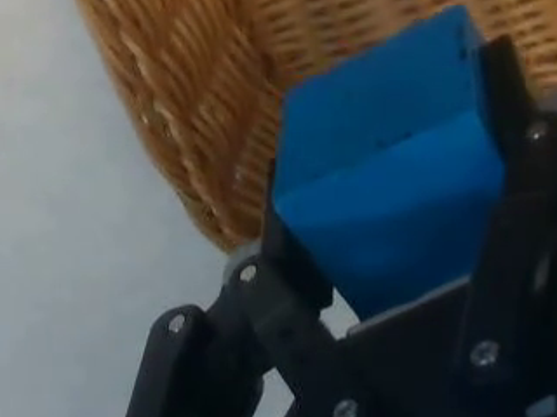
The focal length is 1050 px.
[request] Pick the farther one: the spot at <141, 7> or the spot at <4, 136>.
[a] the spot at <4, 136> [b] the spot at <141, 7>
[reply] a
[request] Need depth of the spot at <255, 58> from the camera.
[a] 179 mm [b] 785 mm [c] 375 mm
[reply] c
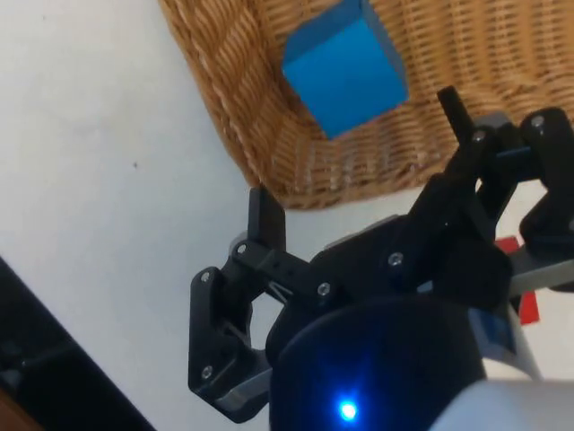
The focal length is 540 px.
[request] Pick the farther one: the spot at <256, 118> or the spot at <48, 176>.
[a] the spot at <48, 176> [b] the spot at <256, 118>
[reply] a
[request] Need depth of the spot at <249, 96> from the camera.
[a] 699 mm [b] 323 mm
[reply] b
